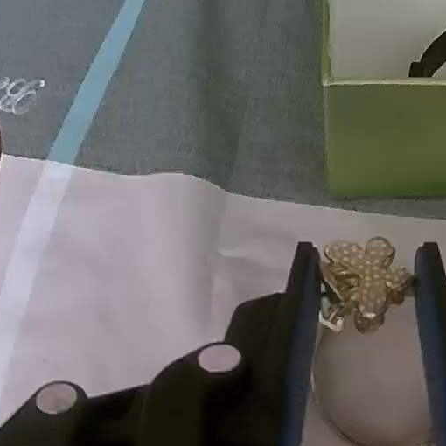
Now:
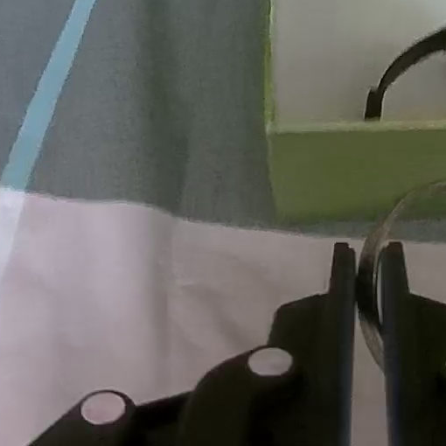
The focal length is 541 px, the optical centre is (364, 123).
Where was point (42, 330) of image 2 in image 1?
[81, 299]
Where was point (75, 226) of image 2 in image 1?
[122, 198]
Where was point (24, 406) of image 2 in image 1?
[56, 375]
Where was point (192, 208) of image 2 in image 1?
[242, 182]
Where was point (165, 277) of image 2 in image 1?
[212, 249]
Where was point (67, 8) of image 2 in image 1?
out of view
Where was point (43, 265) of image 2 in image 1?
[87, 235]
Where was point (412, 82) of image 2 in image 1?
out of view
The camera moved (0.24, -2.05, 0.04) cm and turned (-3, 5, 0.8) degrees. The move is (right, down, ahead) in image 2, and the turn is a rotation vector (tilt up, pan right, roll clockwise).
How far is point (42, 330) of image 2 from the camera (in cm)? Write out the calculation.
In image 1: (81, 299)
Lens distortion: too large to triangulate
Estimated depth ≈ 17.2 cm
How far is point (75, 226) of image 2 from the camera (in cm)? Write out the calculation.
In image 1: (122, 198)
Lens distortion: too large to triangulate
Estimated depth ≈ 19.7 cm
